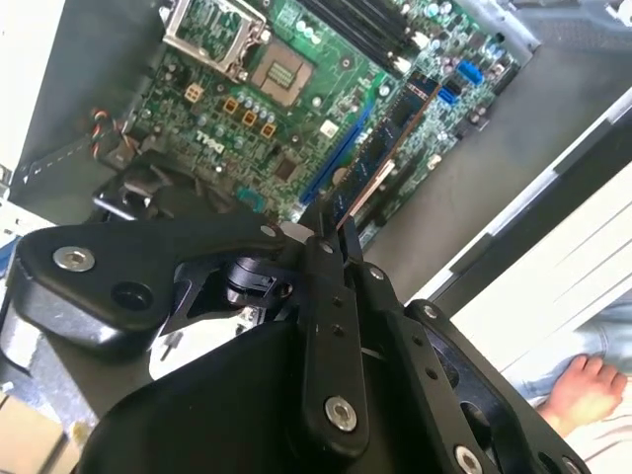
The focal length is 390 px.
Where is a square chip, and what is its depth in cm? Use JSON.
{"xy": [281, 74], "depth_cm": 31.8}
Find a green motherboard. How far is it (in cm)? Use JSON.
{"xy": [258, 127], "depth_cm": 34.1}
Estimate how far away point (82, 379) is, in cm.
6.2
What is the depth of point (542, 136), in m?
0.255
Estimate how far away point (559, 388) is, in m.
0.753
